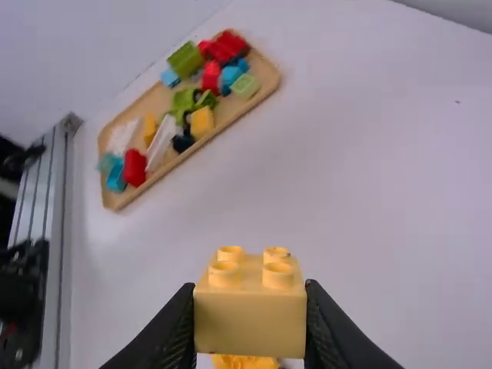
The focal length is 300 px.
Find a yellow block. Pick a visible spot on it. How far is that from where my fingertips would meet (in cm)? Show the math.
Where the fingertips would meet: pixel (249, 298), depth ≈ 9.5 cm
Yellow block: pixel (250, 307), depth ≈ 8.2 cm
Ahead = object depth - fingertip depth = 8.2 - 9.5 = -1.3 cm
Right of the fingertips ≈ 0.0 cm
Down from the fingertips ≈ -0.3 cm
Total distance = sqrt(ahead^2 + right^2 + down^2) = sqrt((-1.3)^2 + 0.0^2 + (-0.3)^2) = 1.3 cm
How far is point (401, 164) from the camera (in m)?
0.318
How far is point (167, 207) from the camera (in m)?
0.460
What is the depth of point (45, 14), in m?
0.609
